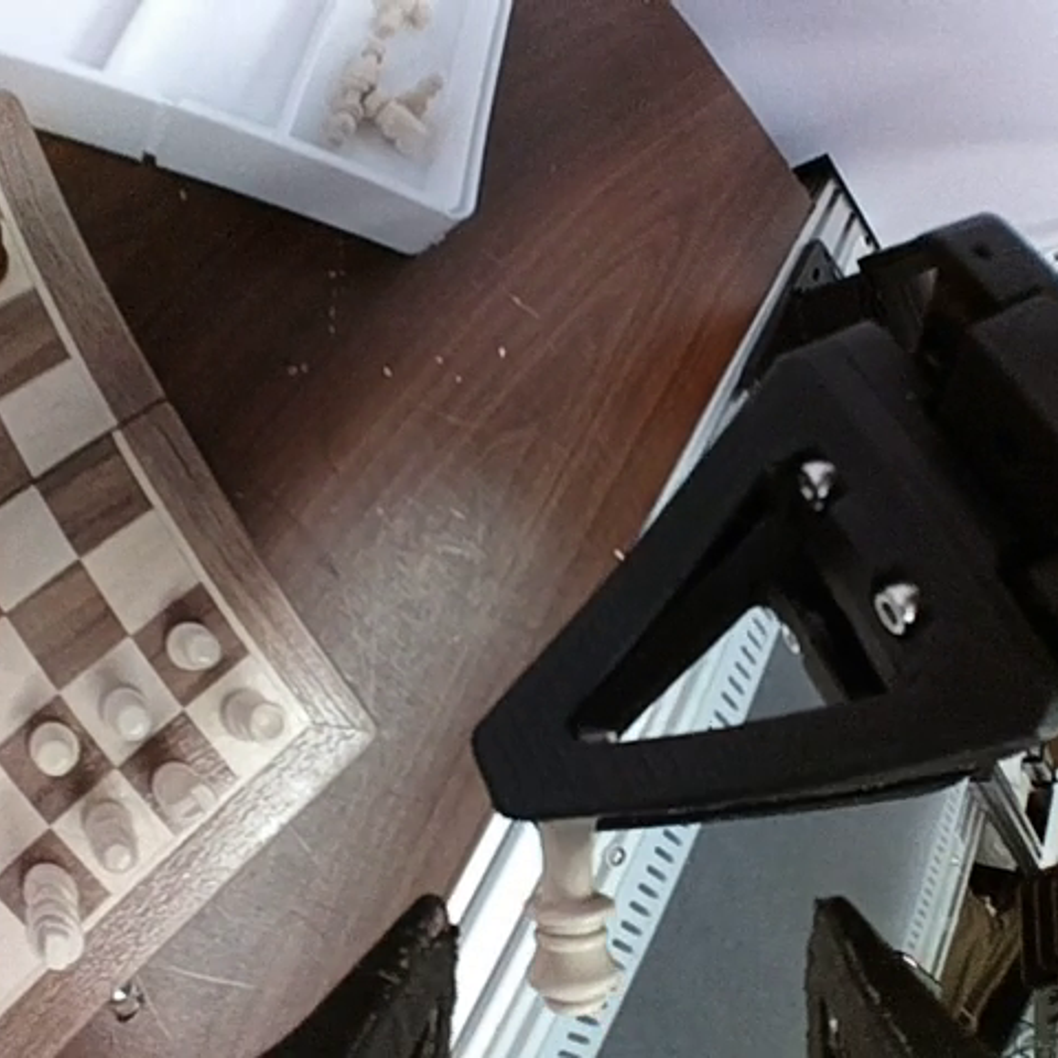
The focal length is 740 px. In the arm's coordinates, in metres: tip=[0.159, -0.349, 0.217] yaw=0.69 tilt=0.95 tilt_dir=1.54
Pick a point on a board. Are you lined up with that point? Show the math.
Board: at (69, 530)
Spot straight below the gripper: (566, 912)
Gap right in the picture ≈ -0.078 m
Gap up in the picture ≈ 0.078 m
Picture right, in the arm's axes = (cos(yaw), sin(yaw)) = (cos(0.69), sin(0.69)) = (0.771, 0.637)
Picture up, in the arm's axes = (-sin(yaw), cos(yaw)) = (-0.637, 0.771)
Move = gap right · picture right + gap up · picture up = -0.078 · (0.771, 0.637) + 0.078 · (-0.637, 0.771) = (-0.110, 0.010) m
Goal = tip + move = (0.159, -0.349) + (-0.110, 0.010) = (0.049, -0.339) m
Distance to move = √((-0.110)² + 0.010²) = 0.110 m
Lined up (within 0.02 m)? 0.110 ≥ 0.02, so no
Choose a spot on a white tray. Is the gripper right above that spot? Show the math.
White tray: at (100, 93)
Spot straight below the gripper: (566, 912)
Gap right in the picture ≈ -0.115 m
Gap up in the picture ≈ 0.231 m
Picture right, in the arm's axes = (cos(yaw), sin(yaw)) = (cos(0.69), sin(0.69)) = (0.771, 0.637)
Picture up, in the arm's axes = (-sin(yaw), cos(yaw)) = (-0.637, 0.771)
Move = gap right · picture right + gap up · picture up = -0.115 · (0.771, 0.637) + 0.231 · (-0.637, 0.771) = (-0.236, 0.105) m
Goal = tip + move = (0.159, -0.349) + (-0.236, 0.105) = (-0.077, -0.244) m
Distance to move = √((-0.236)² + 0.105²) = 0.258 m
Lined up (within 0.02 m)? 0.258 ≥ 0.02, so no
